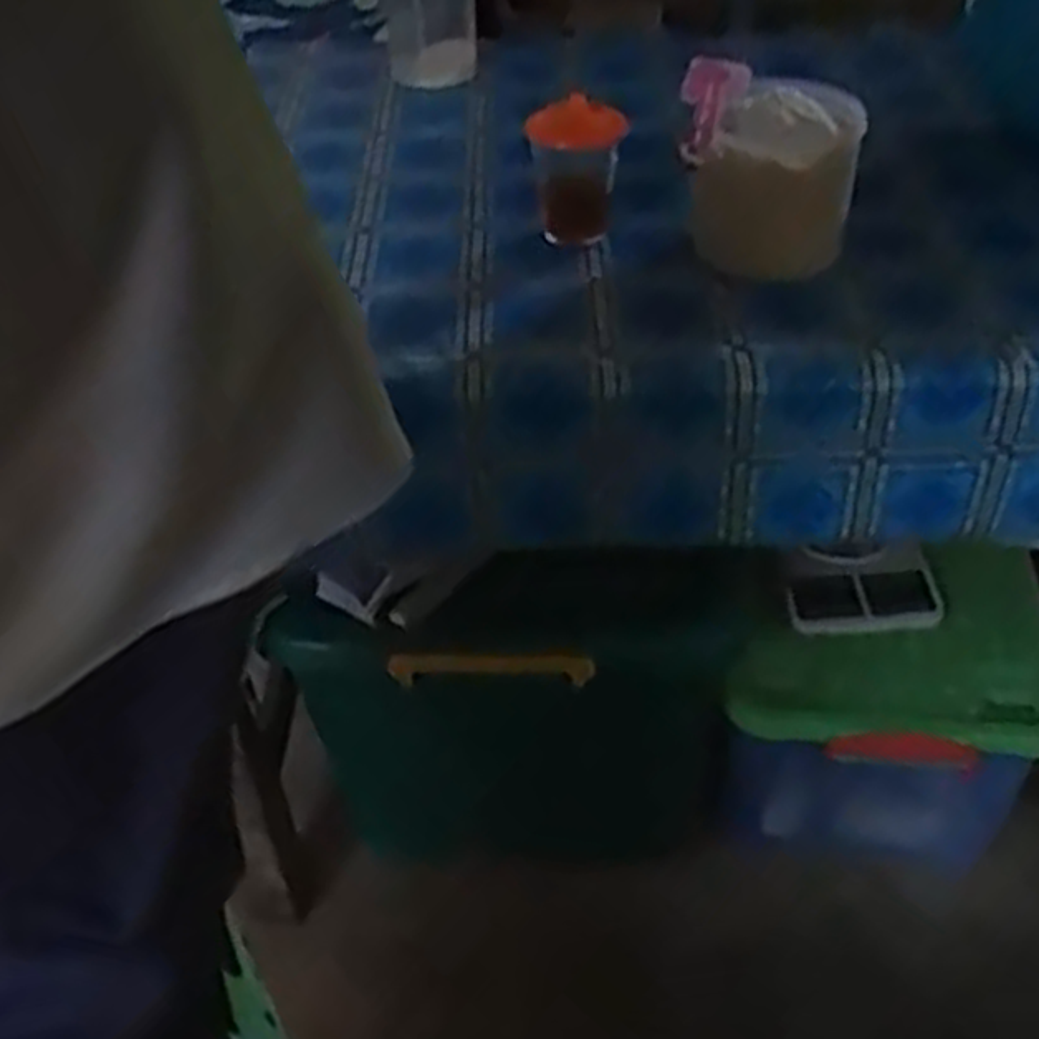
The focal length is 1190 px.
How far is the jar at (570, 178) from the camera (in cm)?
96.3
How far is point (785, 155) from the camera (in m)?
0.873
